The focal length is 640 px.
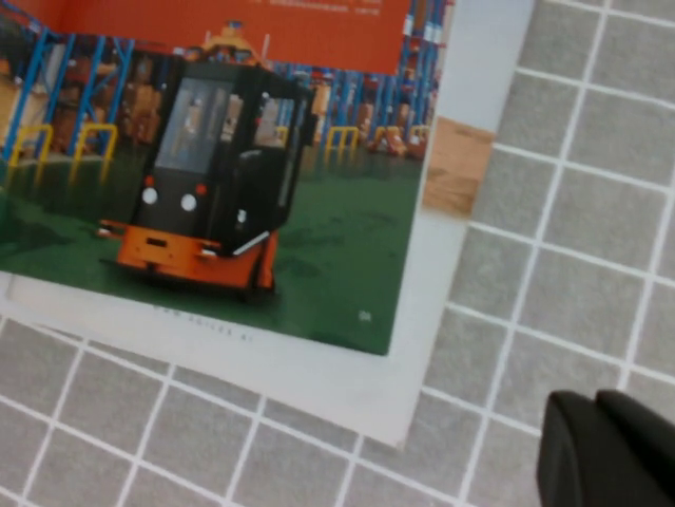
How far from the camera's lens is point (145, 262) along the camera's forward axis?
0.322 meters

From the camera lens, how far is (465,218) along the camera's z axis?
301 mm

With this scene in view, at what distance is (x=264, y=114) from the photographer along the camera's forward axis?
329 millimetres

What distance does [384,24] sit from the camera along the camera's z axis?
1.078 ft

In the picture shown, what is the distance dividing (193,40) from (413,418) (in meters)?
0.227

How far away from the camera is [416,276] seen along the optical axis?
299mm

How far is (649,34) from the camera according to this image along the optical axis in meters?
0.306

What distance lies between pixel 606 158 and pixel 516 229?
52 millimetres

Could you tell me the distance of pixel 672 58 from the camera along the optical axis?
0.301m

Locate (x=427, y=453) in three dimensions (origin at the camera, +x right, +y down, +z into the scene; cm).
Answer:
(4.0, 8.2, 28.2)

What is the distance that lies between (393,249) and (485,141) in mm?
68

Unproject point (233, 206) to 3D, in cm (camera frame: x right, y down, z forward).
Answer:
(-5.2, -3.1, 32.0)

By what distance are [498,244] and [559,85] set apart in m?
0.084

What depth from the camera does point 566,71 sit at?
0.309 m

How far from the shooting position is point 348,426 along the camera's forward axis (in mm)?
290

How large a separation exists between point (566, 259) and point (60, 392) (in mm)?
251

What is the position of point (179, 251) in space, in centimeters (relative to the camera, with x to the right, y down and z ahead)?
(-7.8, -0.8, 32.0)

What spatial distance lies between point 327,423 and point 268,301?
63 mm
